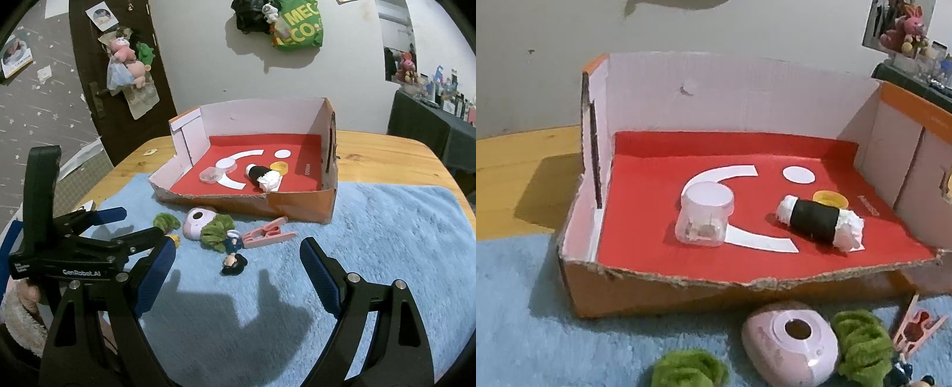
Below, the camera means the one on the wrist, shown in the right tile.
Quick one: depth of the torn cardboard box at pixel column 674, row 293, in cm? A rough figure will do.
17 cm

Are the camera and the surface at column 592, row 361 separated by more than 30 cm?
No

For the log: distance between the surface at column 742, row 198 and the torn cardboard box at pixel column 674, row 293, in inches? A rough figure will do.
6 in

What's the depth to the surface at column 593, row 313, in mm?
180 mm

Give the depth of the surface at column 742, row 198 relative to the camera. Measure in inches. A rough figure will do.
12 in

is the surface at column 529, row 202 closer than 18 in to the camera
Yes

